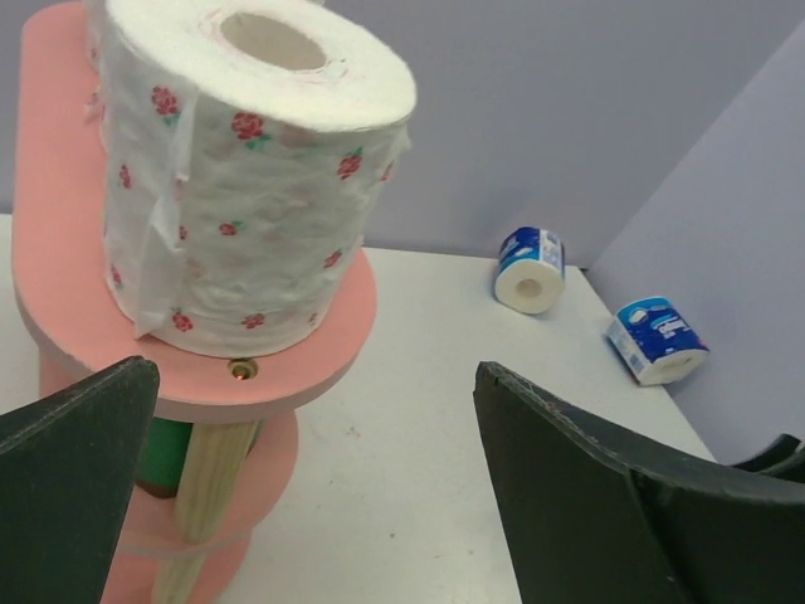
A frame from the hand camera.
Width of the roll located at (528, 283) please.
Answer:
10.3 cm
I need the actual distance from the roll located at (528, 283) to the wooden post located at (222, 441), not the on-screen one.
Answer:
74.7 cm
